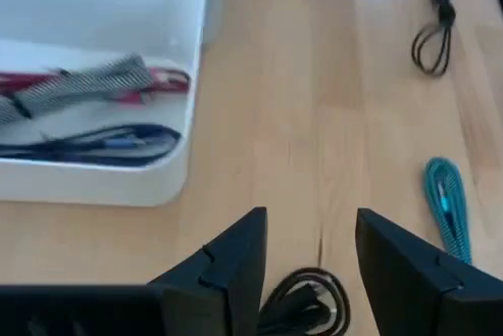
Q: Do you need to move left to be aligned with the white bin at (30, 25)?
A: Yes
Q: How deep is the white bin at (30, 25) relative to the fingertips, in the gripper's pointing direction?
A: Roughly 0.152 m
